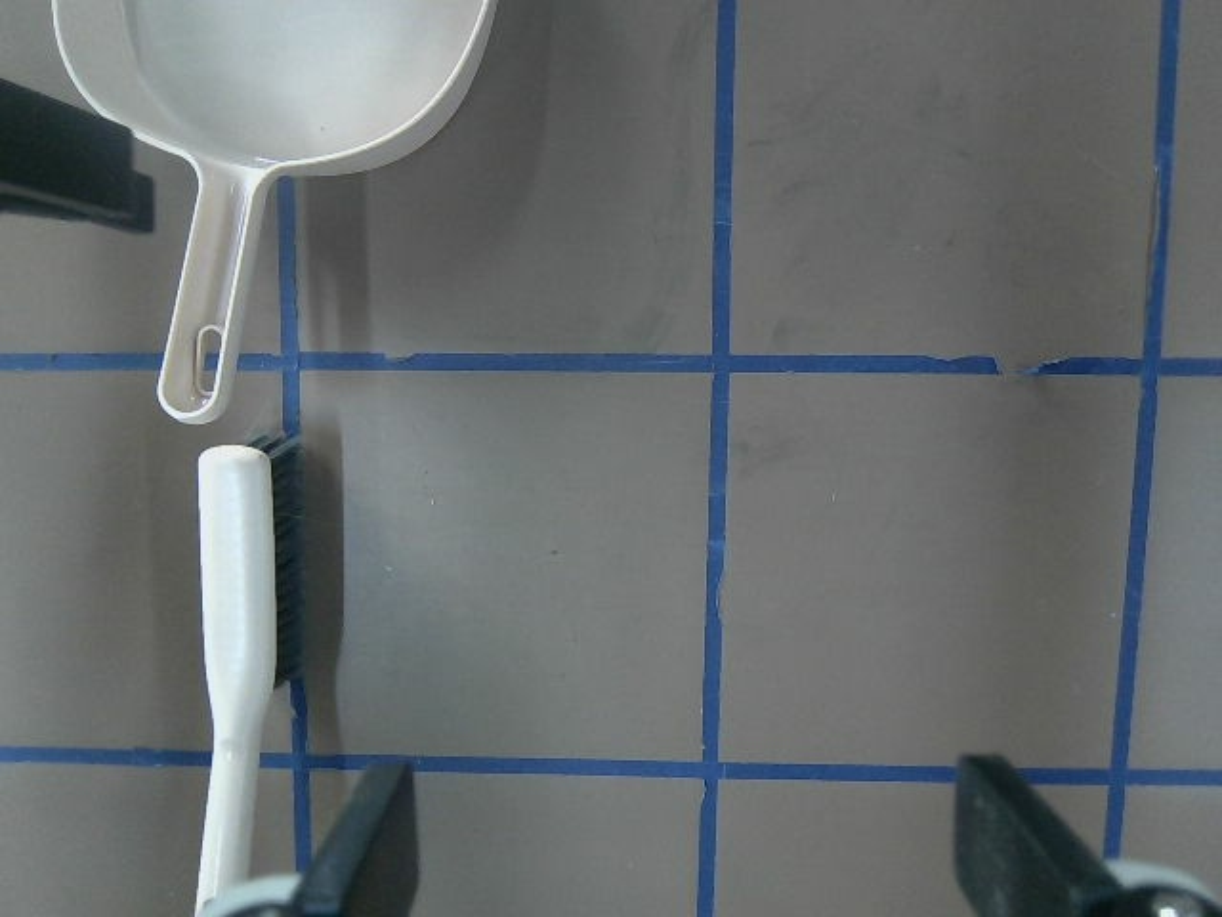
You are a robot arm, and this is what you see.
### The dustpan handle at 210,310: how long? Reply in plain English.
At its longest, the dustpan handle at 210,310 measures roughly 13.1 cm.

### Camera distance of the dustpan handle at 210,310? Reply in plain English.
Looking through the camera, the dustpan handle at 210,310 is about 44.9 cm away.

